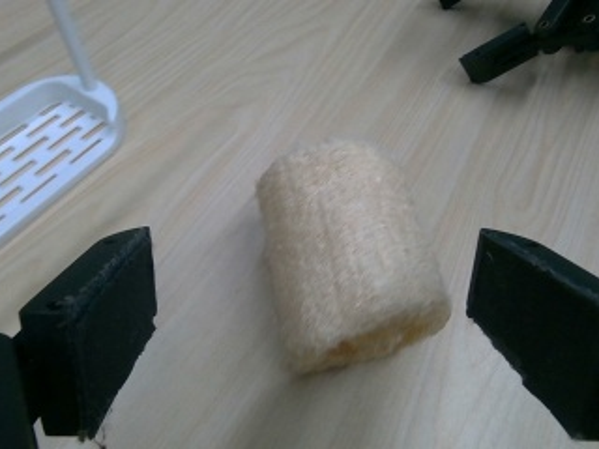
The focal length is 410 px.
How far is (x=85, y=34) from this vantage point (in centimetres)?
28.1

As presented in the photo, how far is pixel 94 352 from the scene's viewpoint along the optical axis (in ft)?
0.221

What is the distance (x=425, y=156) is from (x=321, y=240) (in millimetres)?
131

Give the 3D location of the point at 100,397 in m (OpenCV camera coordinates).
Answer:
(-0.035, 0.030, 0.069)

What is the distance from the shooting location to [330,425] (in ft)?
0.515

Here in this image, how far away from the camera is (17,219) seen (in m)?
0.188

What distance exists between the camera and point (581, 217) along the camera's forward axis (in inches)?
8.86

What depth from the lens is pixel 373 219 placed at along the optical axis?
0.460 feet

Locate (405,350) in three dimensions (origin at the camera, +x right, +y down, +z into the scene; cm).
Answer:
(4.5, 5.4, 17.6)

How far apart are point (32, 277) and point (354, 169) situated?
15.1 centimetres

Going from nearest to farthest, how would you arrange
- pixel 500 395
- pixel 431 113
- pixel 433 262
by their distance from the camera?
pixel 433 262 < pixel 500 395 < pixel 431 113

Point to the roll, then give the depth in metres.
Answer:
[347,253], 0.132 metres

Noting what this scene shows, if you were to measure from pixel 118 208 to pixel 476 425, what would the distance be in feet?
0.616

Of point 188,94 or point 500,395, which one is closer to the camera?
point 500,395

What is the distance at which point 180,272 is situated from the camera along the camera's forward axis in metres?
0.186

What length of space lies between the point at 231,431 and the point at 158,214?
108 millimetres

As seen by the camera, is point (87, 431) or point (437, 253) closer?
point (87, 431)

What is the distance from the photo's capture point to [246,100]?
25.5 centimetres
